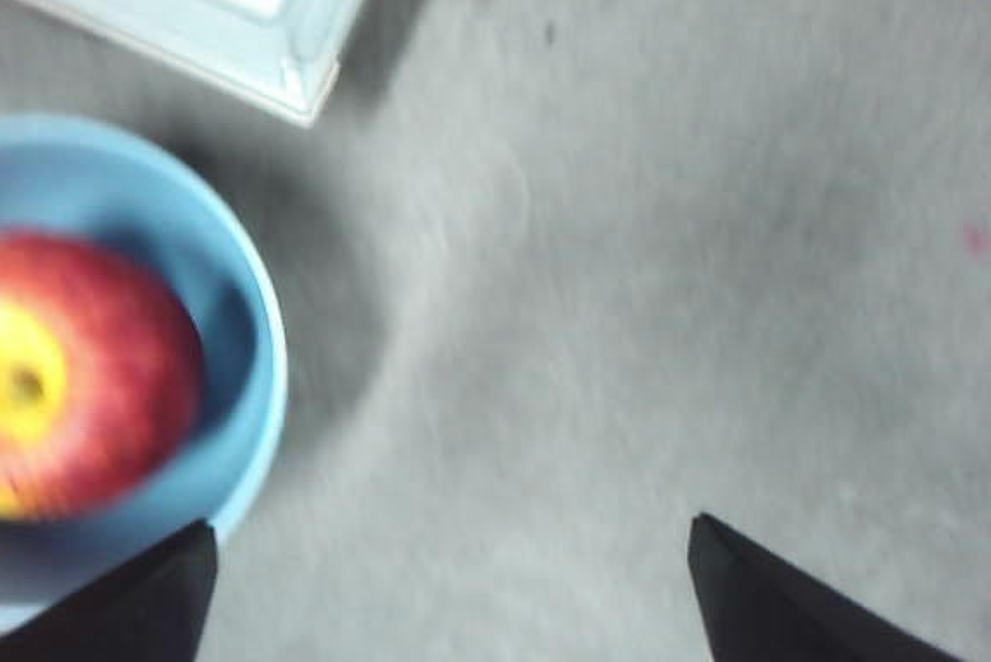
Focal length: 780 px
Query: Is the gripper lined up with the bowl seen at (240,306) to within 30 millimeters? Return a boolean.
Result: false
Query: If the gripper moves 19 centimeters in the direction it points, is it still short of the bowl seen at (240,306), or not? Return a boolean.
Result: false
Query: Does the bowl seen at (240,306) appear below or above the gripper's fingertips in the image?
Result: above
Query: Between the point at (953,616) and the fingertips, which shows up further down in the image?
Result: the point at (953,616)
